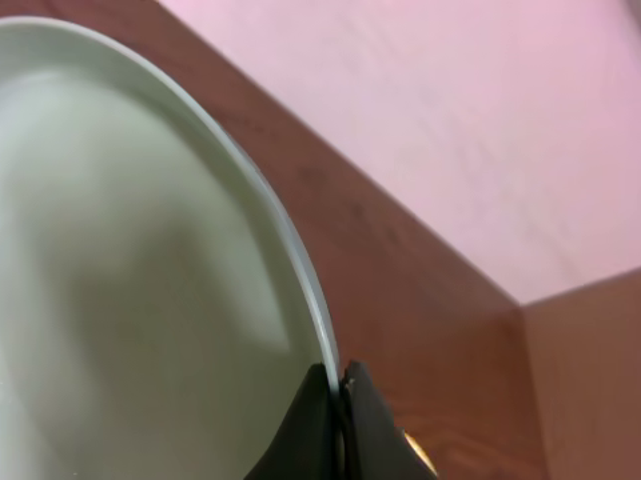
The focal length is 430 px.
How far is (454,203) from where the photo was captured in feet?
2.262

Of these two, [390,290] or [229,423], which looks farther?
[390,290]

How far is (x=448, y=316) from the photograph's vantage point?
0.666 m

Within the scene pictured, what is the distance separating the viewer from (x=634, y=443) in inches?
24.84

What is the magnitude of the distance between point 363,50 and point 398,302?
32.5cm

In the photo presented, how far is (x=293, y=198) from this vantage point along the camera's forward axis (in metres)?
0.526

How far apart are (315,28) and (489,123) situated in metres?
0.258

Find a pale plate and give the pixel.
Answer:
(103,267)

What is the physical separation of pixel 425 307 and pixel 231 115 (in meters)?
0.377

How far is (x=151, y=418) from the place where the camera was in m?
0.130

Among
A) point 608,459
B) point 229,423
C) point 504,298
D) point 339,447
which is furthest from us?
point 504,298

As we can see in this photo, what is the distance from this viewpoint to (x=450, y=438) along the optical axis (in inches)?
21.52

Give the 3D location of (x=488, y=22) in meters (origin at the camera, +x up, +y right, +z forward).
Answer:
(0.243, 0.187, 0.476)

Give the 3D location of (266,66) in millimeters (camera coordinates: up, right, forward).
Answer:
(221, -68, 547)

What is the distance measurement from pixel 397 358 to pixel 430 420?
87mm

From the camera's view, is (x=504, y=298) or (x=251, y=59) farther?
(x=504, y=298)

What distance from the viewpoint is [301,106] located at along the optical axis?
1.925ft

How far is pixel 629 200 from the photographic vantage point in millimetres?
644
